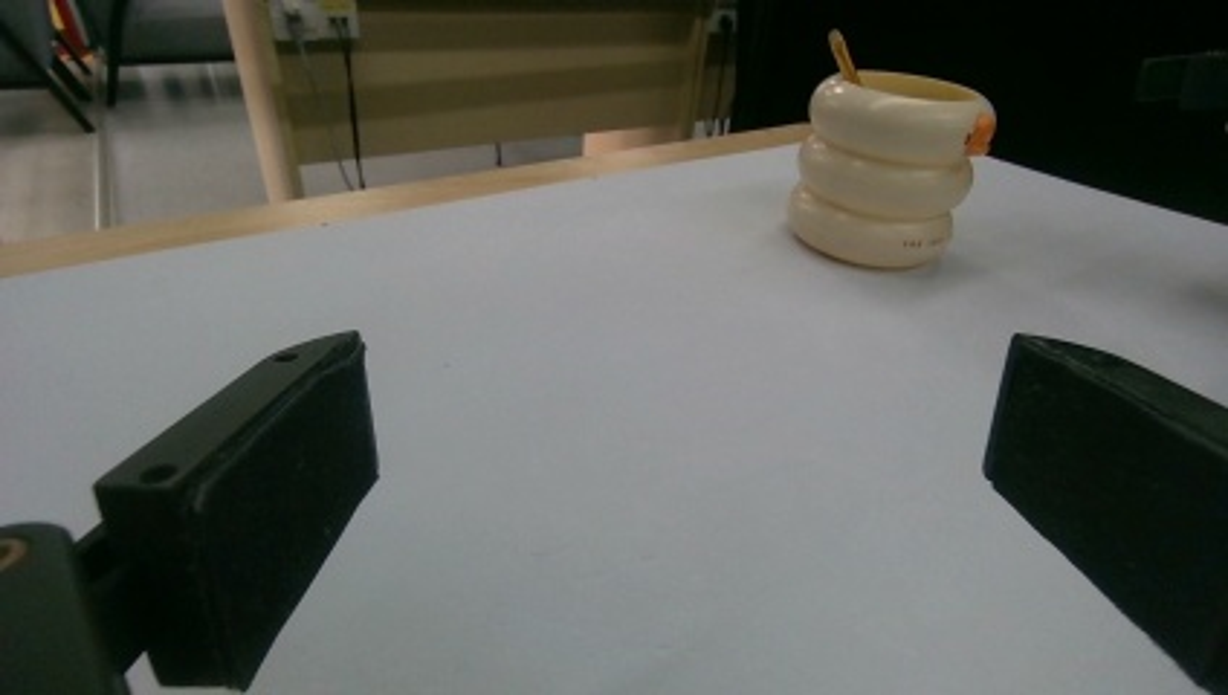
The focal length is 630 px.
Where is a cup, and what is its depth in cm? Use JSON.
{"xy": [902, 125], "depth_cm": 33.7}
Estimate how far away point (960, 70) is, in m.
1.07
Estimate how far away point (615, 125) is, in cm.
192.7
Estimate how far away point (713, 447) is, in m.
0.25
